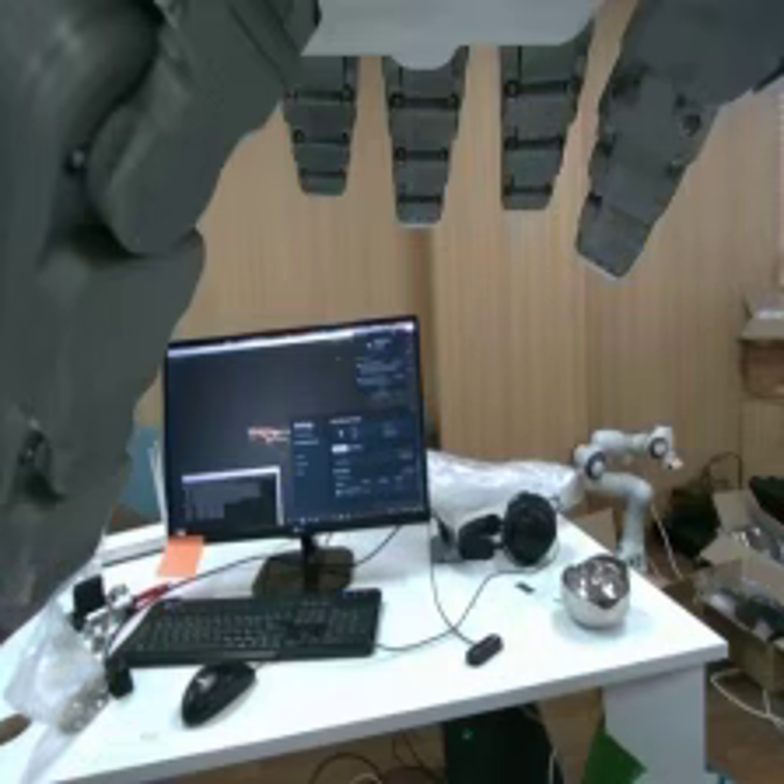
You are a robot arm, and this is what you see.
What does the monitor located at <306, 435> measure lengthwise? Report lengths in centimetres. 53.4 centimeters.
